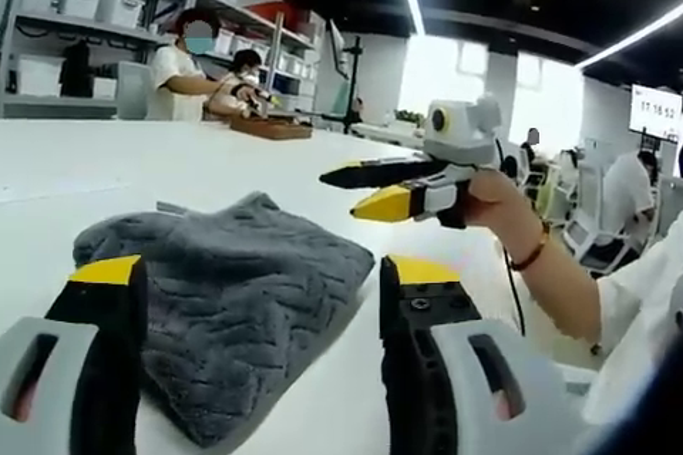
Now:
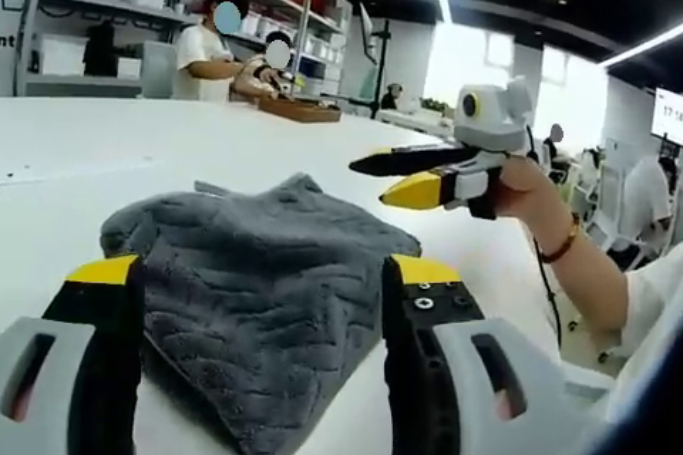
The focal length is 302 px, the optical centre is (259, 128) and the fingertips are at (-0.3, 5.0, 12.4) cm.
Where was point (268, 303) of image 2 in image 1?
[216, 308]
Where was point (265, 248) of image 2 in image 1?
[214, 259]
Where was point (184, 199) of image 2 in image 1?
[143, 218]
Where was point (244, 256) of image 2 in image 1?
[196, 267]
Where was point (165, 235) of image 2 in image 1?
[128, 248]
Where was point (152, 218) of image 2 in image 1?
[116, 234]
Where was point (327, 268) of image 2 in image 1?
[271, 277]
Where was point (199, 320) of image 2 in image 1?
[156, 321]
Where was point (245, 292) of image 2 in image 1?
[196, 297]
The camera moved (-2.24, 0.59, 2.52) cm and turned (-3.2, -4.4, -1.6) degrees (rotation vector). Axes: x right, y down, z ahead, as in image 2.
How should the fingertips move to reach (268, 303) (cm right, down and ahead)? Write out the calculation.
Match in image 1: (216, 308)
Lens distortion: too large to triangulate
Depth by eye ≈ 14.9 cm
Right of the camera ≈ 0.5 cm
Down from the camera ≈ 9.9 cm
Offset = (right, down, depth) - fingertips = (0.5, 9.9, 14.9) - (-0.3, 5.0, 12.4) = (0.8, 4.9, 2.5) cm
If I closed now, would that point be between the fingertips? no
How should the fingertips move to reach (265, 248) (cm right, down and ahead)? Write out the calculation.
Match in image 1: (214, 259)
Lens distortion: too large to triangulate
Depth by eye ≈ 18.2 cm
Right of the camera ≈ 0.3 cm
Down from the camera ≈ 7.7 cm
Offset = (right, down, depth) - fingertips = (0.3, 7.7, 18.2) - (-0.3, 5.0, 12.4) = (0.6, 2.7, 5.8) cm
If I closed now, would that point be between the fingertips? no
